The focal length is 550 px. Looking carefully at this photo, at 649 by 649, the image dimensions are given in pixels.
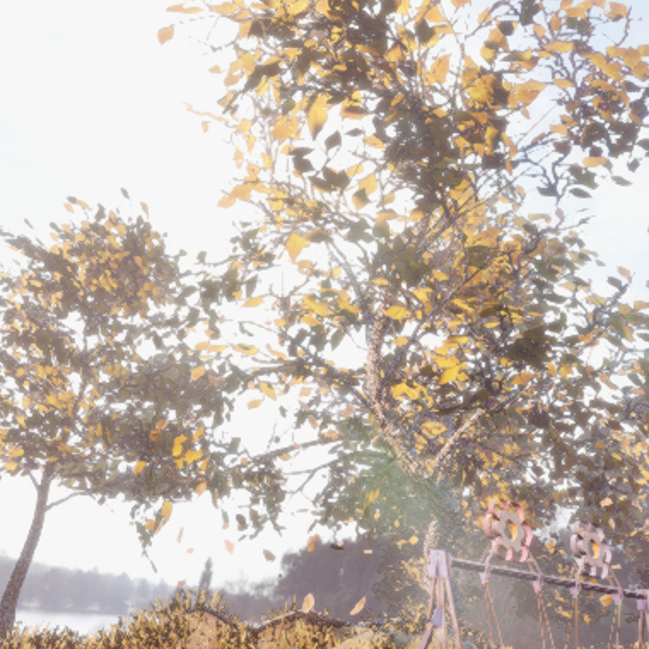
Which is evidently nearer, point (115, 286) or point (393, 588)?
point (115, 286)

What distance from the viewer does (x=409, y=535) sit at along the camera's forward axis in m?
58.2

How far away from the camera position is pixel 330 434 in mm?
17387

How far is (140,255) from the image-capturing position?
42534 mm

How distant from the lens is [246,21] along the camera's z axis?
17833mm

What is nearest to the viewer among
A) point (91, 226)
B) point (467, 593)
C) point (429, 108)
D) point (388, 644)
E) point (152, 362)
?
point (429, 108)

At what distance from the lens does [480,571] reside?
9492 millimetres

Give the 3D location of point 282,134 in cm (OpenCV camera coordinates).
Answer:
(-153, -664, 1949)

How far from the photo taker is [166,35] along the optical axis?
1855cm

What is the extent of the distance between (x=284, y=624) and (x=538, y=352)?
601 inches

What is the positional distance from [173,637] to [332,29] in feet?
73.0

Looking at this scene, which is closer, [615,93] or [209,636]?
[615,93]

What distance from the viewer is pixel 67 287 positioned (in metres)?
40.8

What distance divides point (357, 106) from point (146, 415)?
34.4 m

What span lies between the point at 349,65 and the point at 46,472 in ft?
115

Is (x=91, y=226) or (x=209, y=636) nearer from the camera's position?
(x=209, y=636)

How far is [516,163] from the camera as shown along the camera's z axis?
2026cm

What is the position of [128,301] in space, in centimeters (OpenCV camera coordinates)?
(-1502, -171, 4110)

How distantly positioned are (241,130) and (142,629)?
21347 millimetres

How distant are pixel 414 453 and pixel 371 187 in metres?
12.0

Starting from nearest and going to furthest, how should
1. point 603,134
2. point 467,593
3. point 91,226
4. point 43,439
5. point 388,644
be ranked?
point 603,134
point 388,644
point 43,439
point 91,226
point 467,593

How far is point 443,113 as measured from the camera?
18.3m

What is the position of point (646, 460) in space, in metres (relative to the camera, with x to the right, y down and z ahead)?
(40.71, 17.42, 70.94)
